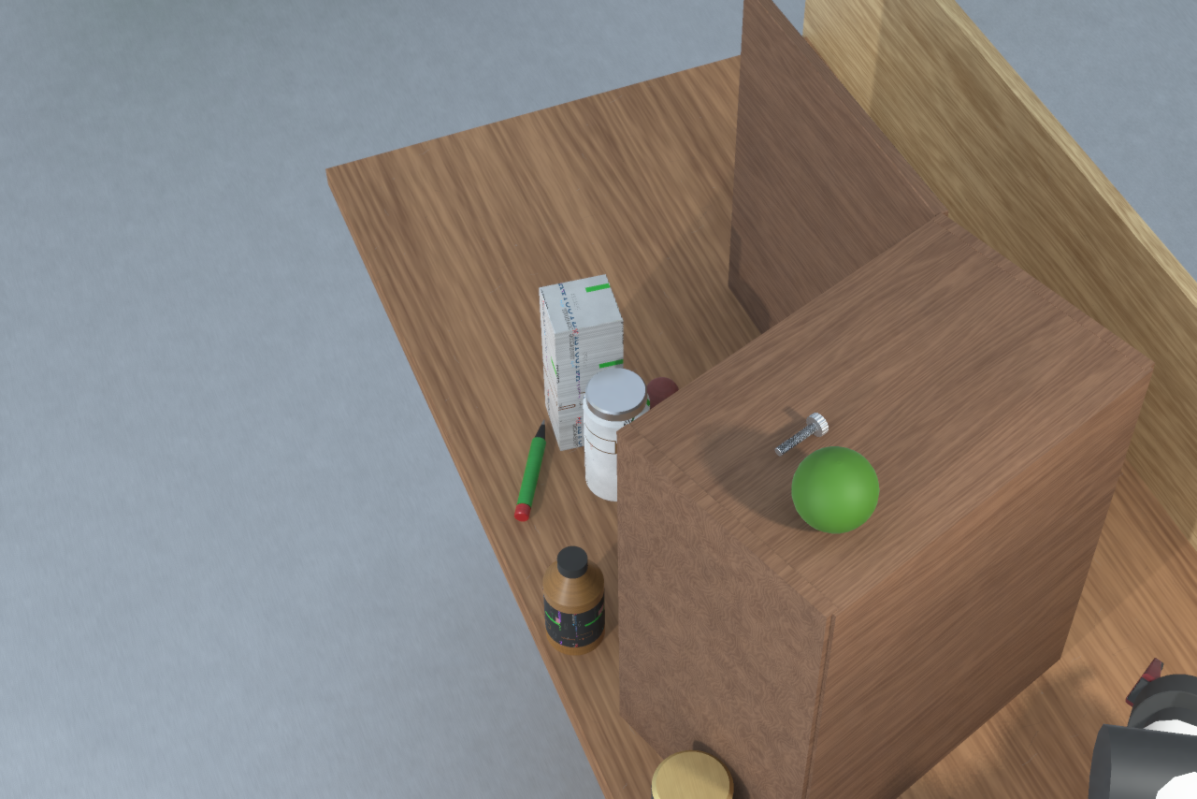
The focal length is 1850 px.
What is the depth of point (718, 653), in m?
1.568
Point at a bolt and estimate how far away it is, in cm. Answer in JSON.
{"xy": [812, 428], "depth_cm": 148.2}
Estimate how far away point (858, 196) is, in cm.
179.1
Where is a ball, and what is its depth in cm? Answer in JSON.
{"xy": [835, 489], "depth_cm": 138.2}
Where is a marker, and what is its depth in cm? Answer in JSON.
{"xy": [531, 475], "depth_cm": 201.2}
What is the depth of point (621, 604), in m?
1.682
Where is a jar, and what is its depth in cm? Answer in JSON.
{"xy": [602, 419], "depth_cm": 190.8}
